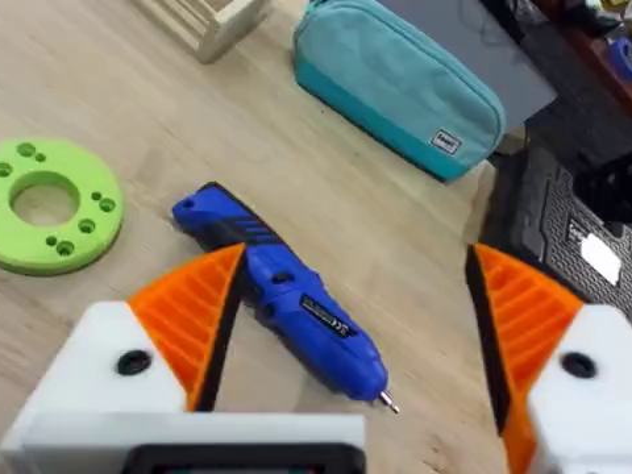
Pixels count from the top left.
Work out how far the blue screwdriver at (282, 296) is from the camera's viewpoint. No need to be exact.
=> 14 in.
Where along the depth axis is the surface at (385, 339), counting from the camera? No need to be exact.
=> 17 in.
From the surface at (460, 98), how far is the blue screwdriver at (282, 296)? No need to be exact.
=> 11 in.
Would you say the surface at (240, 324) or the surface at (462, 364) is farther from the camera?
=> The surface at (462, 364).
